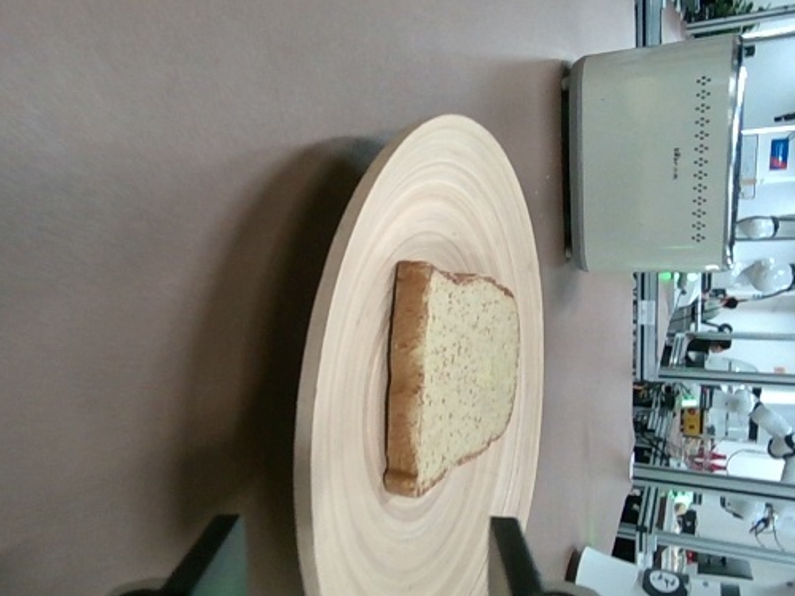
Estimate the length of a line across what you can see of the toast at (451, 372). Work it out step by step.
Physical size ≈ 10.9 cm
Edge pixels: (444, 475), (459, 274)
Apparent size = √((459 − 444)² + (475 − 274)²) = 202 px
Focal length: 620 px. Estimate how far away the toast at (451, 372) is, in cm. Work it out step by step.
Distance = focal length × physical size / apparent size = 620 × 10.9 / 202 = 33.5 cm
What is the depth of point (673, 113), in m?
0.639
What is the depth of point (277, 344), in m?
0.257
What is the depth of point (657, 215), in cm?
67.8
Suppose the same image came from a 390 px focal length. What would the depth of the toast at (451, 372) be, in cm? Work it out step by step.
Distance = focal length × physical size / apparent size = 390 × 10.9 / 202 = 21.0 cm
